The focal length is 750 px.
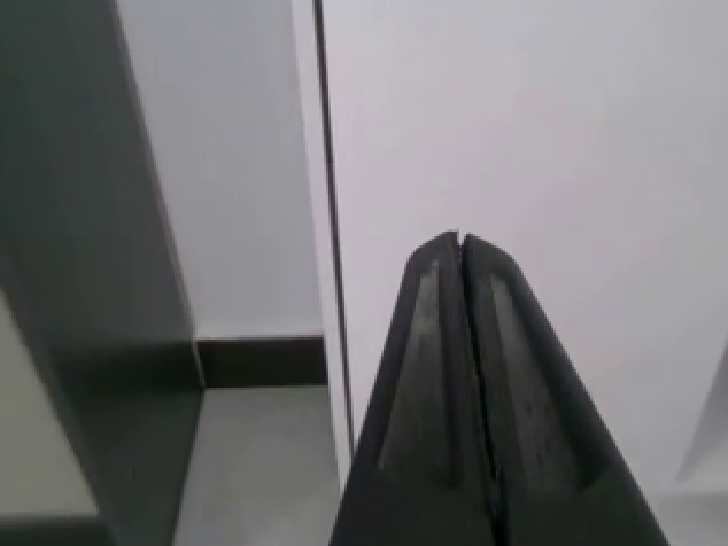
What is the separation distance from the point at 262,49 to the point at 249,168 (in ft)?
0.357

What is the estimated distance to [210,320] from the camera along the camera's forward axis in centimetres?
77.2

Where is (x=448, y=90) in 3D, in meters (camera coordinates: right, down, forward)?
(0.038, -0.083, 0.349)

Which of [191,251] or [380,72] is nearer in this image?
[380,72]

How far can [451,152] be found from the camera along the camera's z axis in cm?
36.8

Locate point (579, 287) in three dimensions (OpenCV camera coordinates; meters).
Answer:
(0.120, 0.008, 0.422)

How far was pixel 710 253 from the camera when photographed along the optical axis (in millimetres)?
410

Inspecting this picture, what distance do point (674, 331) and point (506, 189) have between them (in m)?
0.150

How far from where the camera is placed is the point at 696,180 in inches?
14.99

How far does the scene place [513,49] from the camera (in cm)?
33.7

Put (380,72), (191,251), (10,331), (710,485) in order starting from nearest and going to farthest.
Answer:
1. (380,72)
2. (10,331)
3. (710,485)
4. (191,251)

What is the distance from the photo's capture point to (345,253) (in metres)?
0.405

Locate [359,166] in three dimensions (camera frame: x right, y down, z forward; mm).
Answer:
(-3, -52, 372)

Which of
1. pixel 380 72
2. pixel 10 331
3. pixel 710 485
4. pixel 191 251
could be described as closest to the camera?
pixel 380 72

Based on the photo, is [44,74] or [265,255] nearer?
[44,74]

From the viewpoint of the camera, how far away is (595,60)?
34.1 cm

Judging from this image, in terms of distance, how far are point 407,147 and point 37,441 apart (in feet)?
1.035

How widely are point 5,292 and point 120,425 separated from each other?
0.182 m

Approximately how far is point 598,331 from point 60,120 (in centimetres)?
35.2

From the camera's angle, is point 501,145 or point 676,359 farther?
point 676,359

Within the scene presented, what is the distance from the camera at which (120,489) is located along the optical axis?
0.567 m

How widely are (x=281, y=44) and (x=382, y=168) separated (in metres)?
0.270

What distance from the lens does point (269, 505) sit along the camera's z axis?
717mm
